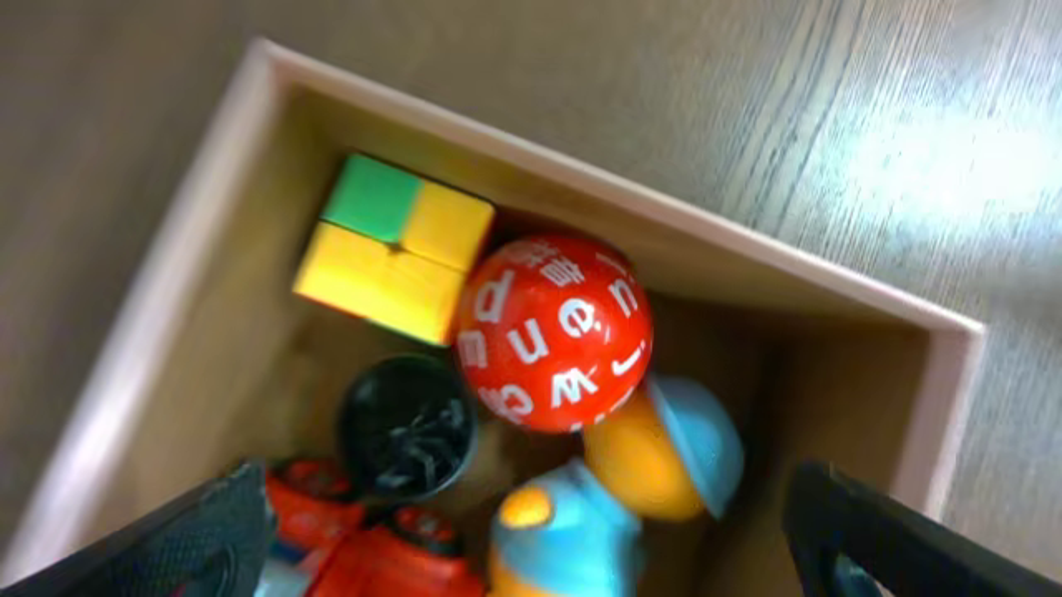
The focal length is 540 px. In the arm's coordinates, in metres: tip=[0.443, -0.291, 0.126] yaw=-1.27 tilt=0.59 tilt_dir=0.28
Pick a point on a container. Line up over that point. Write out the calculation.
Container: pixel (835, 359)
Spot straight below the gripper: (526, 436)
Gap right in the image: about 0.100 m
Gap up in the image: about 0.026 m
Image right, in the arm's axes = (cos(yaw), sin(yaw)) = (cos(-1.27), sin(-1.27)) = (0.296, -0.955)
Image up, in the arm's axes = (-sin(yaw), cos(yaw)) = (0.955, 0.296)
Move = gap right * image right + gap up * image up = 0.100 * (0.296, -0.955) + 0.026 * (0.955, 0.296) = (0.054, -0.088) m
Goal = tip + move = (0.443, -0.291) + (0.054, -0.088) = (0.497, -0.379) m
Distance to move = sqrt(0.054^2 + (-0.088)^2) = 0.103 m
Lined up already (within 0.02 m)? 0.103 >= 0.02, so no
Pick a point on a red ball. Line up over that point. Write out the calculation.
Red ball: pixel (555, 322)
Spot straight below the gripper: (526, 436)
Gap right in the image: about 0.008 m
Gap up in the image: about 0.035 m
Image right, in the arm's axes = (cos(yaw), sin(yaw)) = (cos(-1.27), sin(-1.27)) = (0.296, -0.955)
Image up, in the arm's axes = (-sin(yaw), cos(yaw)) = (0.955, 0.296)
Move = gap right * image right + gap up * image up = 0.008 * (0.296, -0.955) + 0.035 * (0.955, 0.296) = (0.036, 0.003) m
Goal = tip + move = (0.443, -0.291) + (0.036, 0.003) = (0.479, -0.288) m
Distance to move = sqrt(0.036^2 + 0.003^2) = 0.036 m
Lined up already (within 0.02 m)? 0.036 >= 0.02, so no
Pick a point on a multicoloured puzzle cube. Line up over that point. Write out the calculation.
Multicoloured puzzle cube: pixel (400, 232)
Spot straight below the gripper: (526, 436)
Gap right in the image: about -0.042 m
Gap up in the image: about 0.065 m
Image right, in the arm's axes = (cos(yaw), sin(yaw)) = (cos(-1.27), sin(-1.27)) = (0.296, -0.955)
Image up, in the arm's axes = (-sin(yaw), cos(yaw)) = (0.955, 0.296)
Move = gap right * image right + gap up * image up = -0.042 * (0.296, -0.955) + 0.065 * (0.955, 0.296) = (0.050, 0.059) m
Goal = tip + move = (0.443, -0.291) + (0.050, 0.059) = (0.493, -0.232) m
Distance to move = sqrt(0.050^2 + 0.059^2) = 0.077 m
Lined up already (within 0.02 m)? 0.077 >= 0.02, so no
